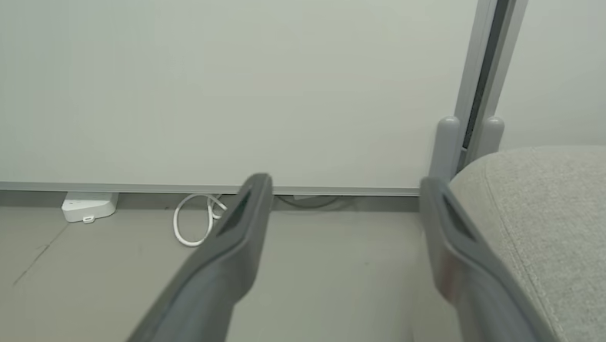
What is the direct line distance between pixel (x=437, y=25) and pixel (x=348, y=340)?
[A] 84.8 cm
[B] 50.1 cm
B

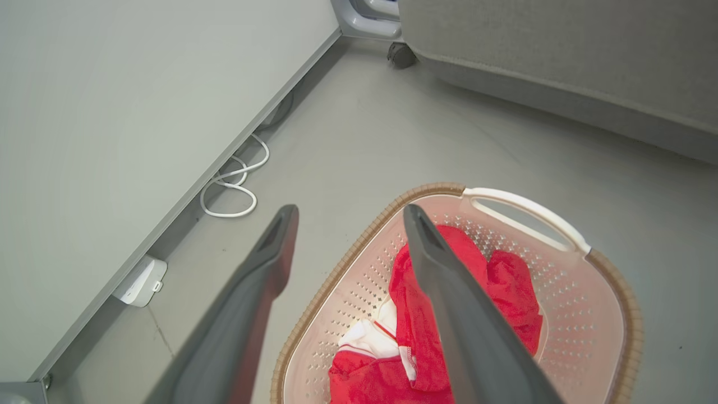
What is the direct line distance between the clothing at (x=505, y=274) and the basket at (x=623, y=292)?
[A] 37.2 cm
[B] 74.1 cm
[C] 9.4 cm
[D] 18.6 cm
C

